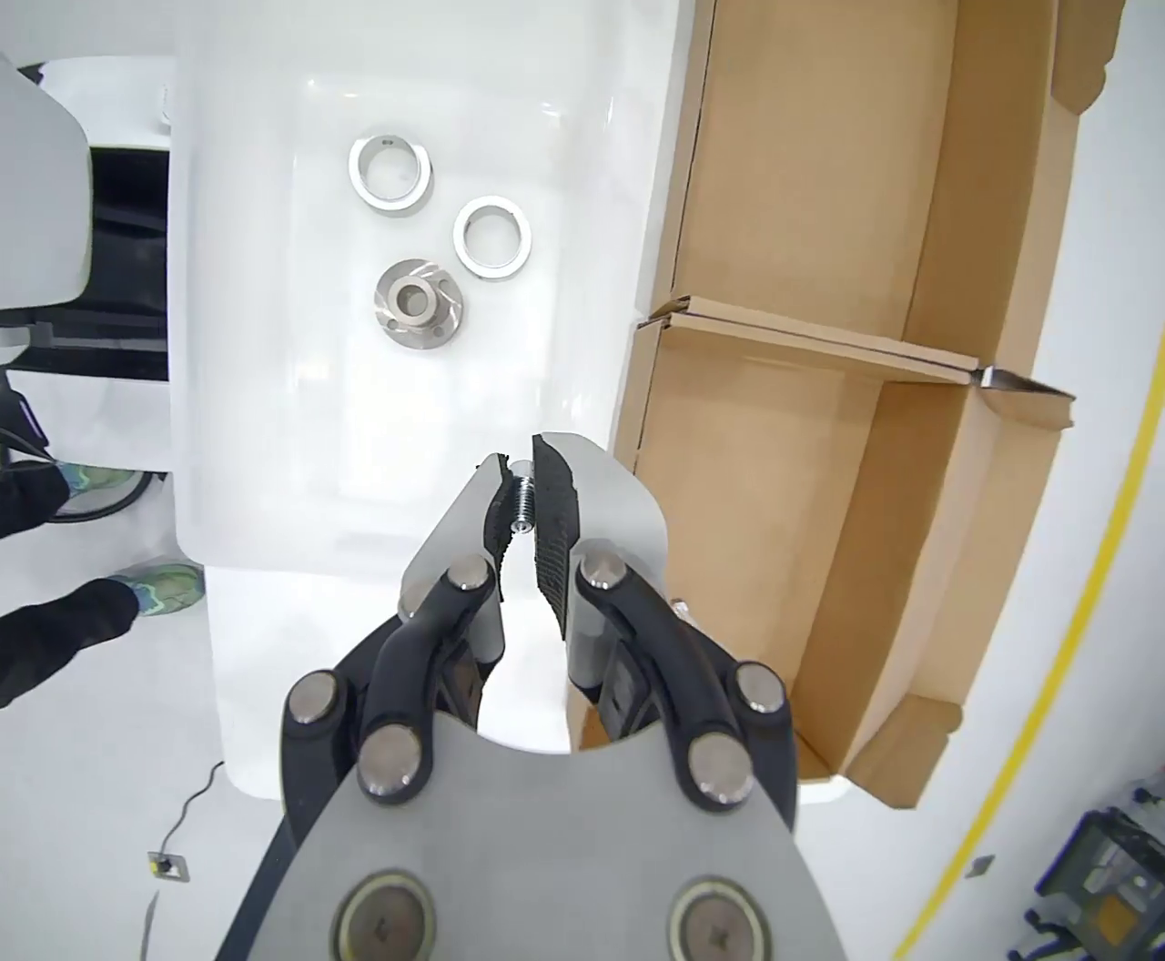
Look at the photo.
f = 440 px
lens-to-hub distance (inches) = 11.0
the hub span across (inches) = 2.3
